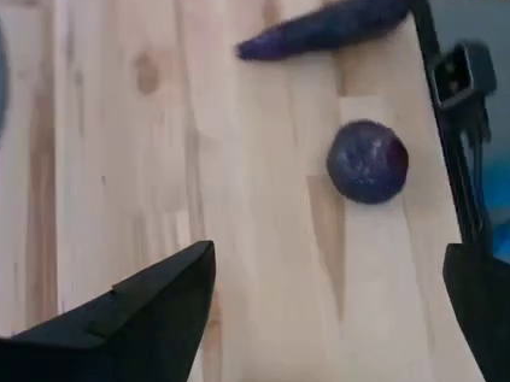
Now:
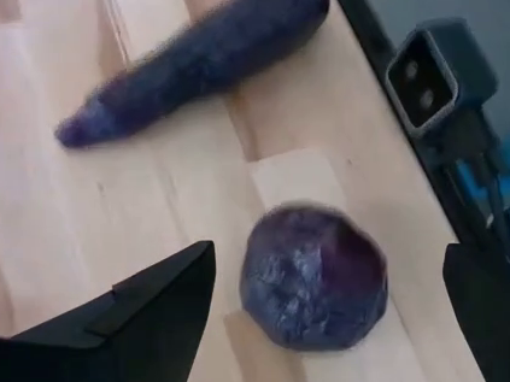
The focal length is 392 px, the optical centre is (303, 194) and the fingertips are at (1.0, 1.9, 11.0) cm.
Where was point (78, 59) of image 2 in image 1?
[250, 9]
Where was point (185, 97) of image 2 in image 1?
[312, 47]
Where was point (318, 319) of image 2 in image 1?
[372, 177]
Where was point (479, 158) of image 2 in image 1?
[474, 129]
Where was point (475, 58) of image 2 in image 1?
[488, 69]
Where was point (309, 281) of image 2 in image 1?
[372, 157]
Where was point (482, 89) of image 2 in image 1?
[486, 86]
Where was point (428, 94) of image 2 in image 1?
[455, 83]
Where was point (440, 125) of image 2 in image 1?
[457, 104]
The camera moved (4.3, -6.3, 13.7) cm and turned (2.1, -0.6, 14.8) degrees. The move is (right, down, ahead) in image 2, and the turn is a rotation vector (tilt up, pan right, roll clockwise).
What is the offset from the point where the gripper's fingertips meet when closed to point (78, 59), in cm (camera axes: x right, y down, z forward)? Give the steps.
Match in image 1: (250, 9)
Lens distortion: small
Corrected for the turn = (250, 9) rotated by (-2.1, 0.6, -14.8) degrees = (212, 45)
Disparity in x = 212 - 78 = 134 px
Pixels from centre = 212 - 303 = -91 px
Depth = (focal length * move right - pixels from centre * move ahead) / disparity = (392 * 4.3 - (-91) * 13.7) / 134 = (1685.6 - (-1246.7)) / 134 = 2932.3 / 134 = 21.9 cm
Right of the camera = (x - centre x) * depth / focal length = (78 - 303) * 21.9 / 392 = -12.6 cm
Down from the camera = (y - centre y) * depth / focal length = (59 - 194) * 21.9 / 392 = -7.5 cm
Offset = (right, down, depth) - fingertips = (-12.6, -7.5, 21.9) - (1.0, 1.9, 11.0) = (-13.6, -9.4, 10.9) cm
Would closing now pinch that exact spot? no
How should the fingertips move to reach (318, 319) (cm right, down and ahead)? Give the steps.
Match in image 1: (372, 177)
Lens distortion: small
Corrected for the turn = (372, 177) rotated by (-2.1, 0.6, -14.8) degrees = (371, 174)
Disparity in y = 174 - 319 = -145 px
Pixels from centre = 174 - 194 = -20 px
Depth = (focal length * move down - pixels from centre * move ahead) / disparity = (392 * (-6.3) - (-20) * 13.7) / (-145) = (-2469.6 - (-274)) / (-145) = -2195.6 / (-145) = 15.1 cm
Right of the camera = (x - centre x) * depth / focal length = (318 - 303) * 15.1 / 392 = 0.6 cm
Down from the camera = (y - centre y) * depth / focal length = (319 - 194) * 15.1 / 392 = 4.8 cm
Offset = (right, down, depth) - fingertips = (0.6, 4.8, 15.1) - (1.0, 1.9, 11.0) = (-0.4, 2.9, 4.1) cm
Would closing now pinch that exact spot? no
